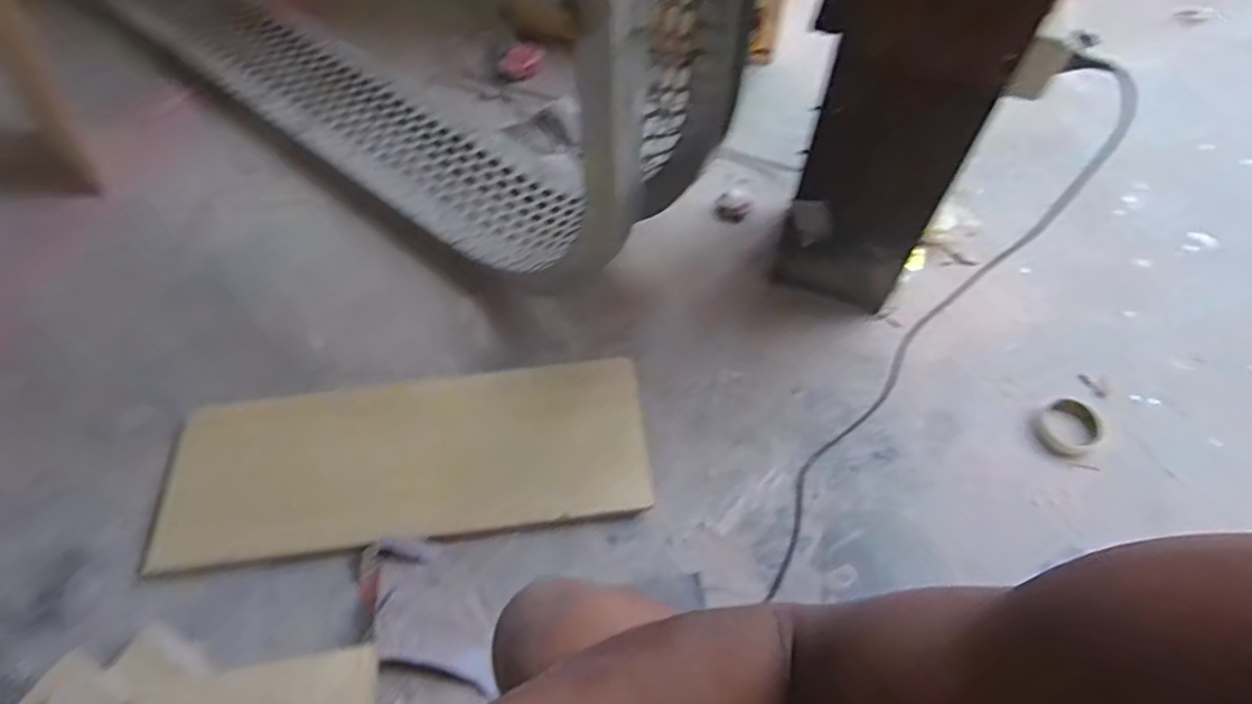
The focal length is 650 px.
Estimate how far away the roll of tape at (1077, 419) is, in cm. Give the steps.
Opposite edges: (1032, 427), (1105, 427)
True span ≈ 11.1 cm
Span in pixels = 1105 - 1032 = 73 px
Distance from the camera = focal length · true span / span in pixels = 650 · 11.1 / 73 = 98.8 cm
